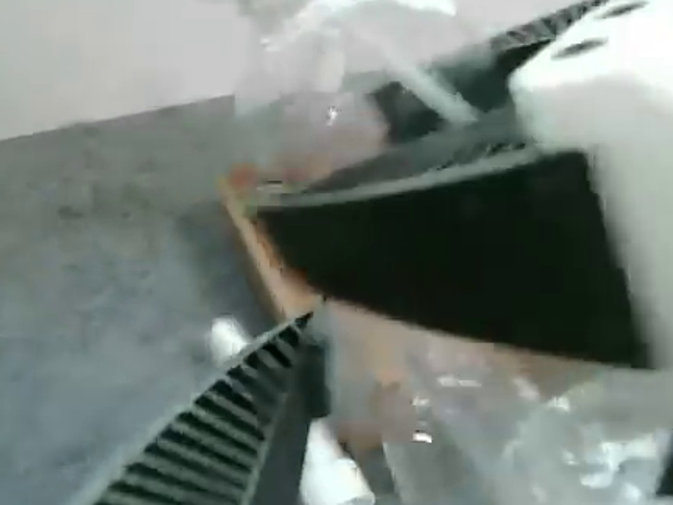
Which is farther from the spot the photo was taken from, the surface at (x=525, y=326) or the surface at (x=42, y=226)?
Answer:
The surface at (x=42, y=226) is the more distant one.
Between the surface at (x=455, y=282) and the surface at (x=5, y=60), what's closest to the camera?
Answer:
It looks like the surface at (x=455, y=282) is nearer.
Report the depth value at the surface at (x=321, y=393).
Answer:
The camera is 12.2 centimeters from the surface at (x=321, y=393).
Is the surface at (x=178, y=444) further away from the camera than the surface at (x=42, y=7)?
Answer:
Nope.
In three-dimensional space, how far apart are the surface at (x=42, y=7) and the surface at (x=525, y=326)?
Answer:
It's about 43.0 centimeters.
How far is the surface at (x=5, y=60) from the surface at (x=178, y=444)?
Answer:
41.7 centimeters
